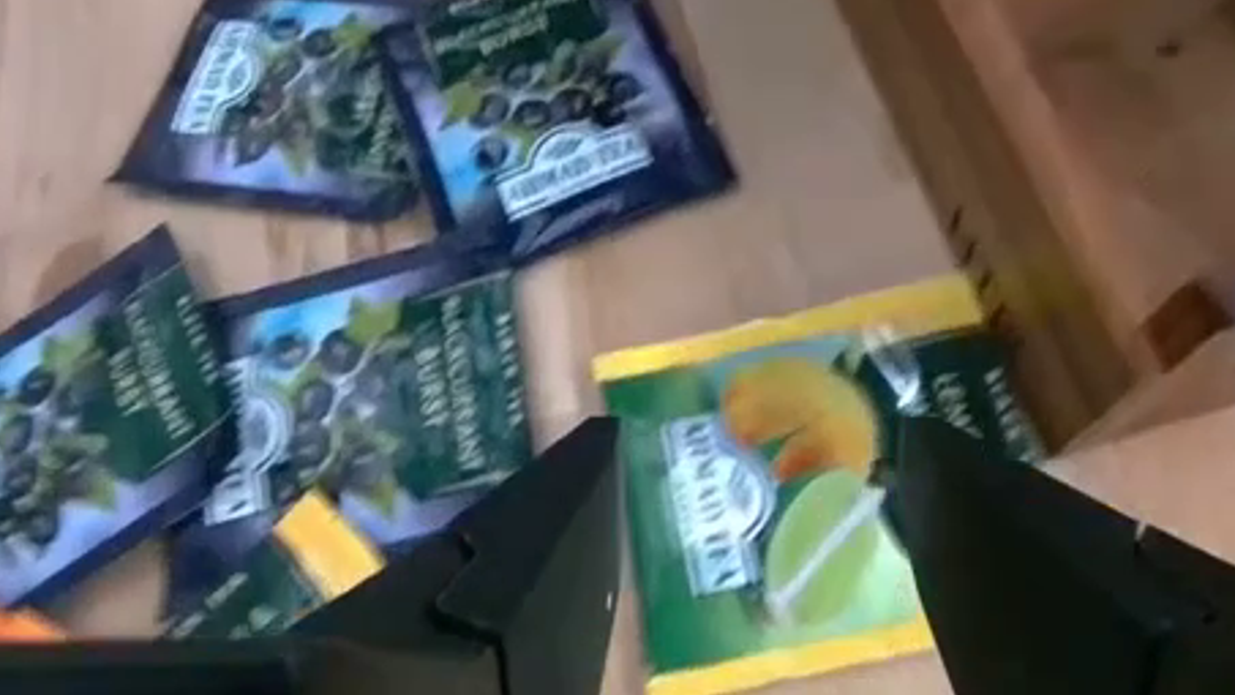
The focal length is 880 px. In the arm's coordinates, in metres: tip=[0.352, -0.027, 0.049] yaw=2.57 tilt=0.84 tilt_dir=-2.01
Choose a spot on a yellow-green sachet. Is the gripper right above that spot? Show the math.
Yellow-green sachet: pixel (827, 486)
Spot straight below the gripper: (797, 543)
Error right in the image ≈ 0.007 m
Error up in the image ≈ 0.010 m
Image right, in the arm's axes = (cos(yaw), sin(yaw)) = (cos(2.57), sin(2.57)) = (-0.841, 0.541)
Image up, in the arm's axes = (-sin(yaw), cos(yaw)) = (-0.541, -0.841)
Move = error right × image right + error up × image up = 0.007 × (-0.841, 0.541) + 0.010 × (-0.541, -0.841) = (-0.011, -0.005) m
Target = tip + move = (0.352, -0.027) + (-0.011, -0.005) = (0.341, -0.032) m
Length of the move = √((-0.011)² + (-0.005)²) = 0.012 m
Lined up (within 0.02 m)? 0.012 < 0.02, so yes
